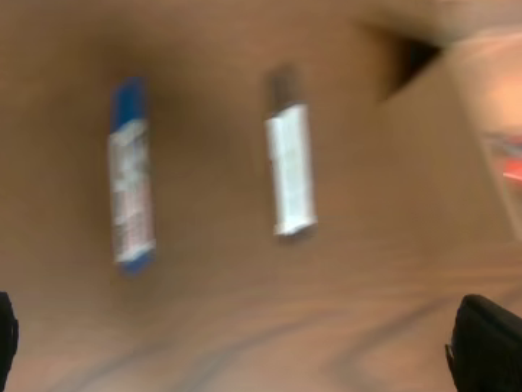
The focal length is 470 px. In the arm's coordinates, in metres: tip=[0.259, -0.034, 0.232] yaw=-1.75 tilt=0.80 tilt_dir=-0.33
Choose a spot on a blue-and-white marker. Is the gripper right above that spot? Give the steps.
Blue-and-white marker: pixel (133, 237)
Where the gripper would land: (170, 315)
Error right in the image ≈ -0.029 m
Error up in the image ≈ 0.052 m
Image right, in the arm's axes = (cos(yaw), sin(yaw)) = (cos(-1.75), sin(-1.75)) = (-0.178, -0.984)
Image up, in the arm's axes = (-sin(yaw), cos(yaw)) = (0.984, -0.178)
Move = error right × image right + error up × image up = -0.029 × (-0.178, -0.984) + 0.052 × (0.984, -0.178) = (0.056, 0.019) m
New position = tip + move = (0.259, -0.034) + (0.056, 0.019) = (0.315, -0.015) m
Length of the move = √(0.056² + 0.019²) = 0.059 m
Lined up (within 0.02 m)? 0.059 ≥ 0.02, so no
